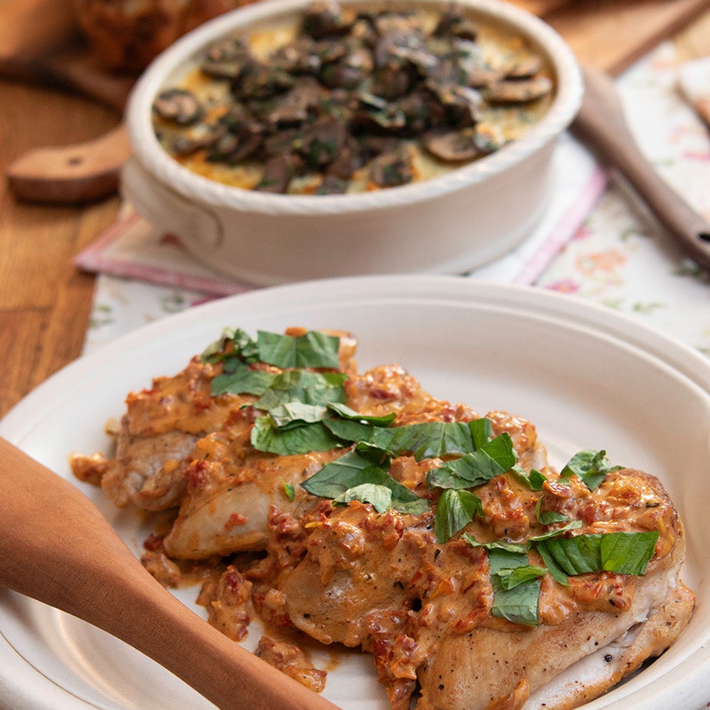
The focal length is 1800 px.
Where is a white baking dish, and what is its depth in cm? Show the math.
Position in the image: (360, 219)
Edges: (126, 194), (550, 158)
Size in the image = √((550 - 126)² + (194 - 158)²) = 426 px
Actual size ≈ 23.0 cm
Depth = focal length · actual size / size in the image = 1800 · 23.0 / 426 = 97.2 cm
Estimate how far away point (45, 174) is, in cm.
110.8
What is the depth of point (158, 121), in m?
1.030
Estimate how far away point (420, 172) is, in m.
0.972
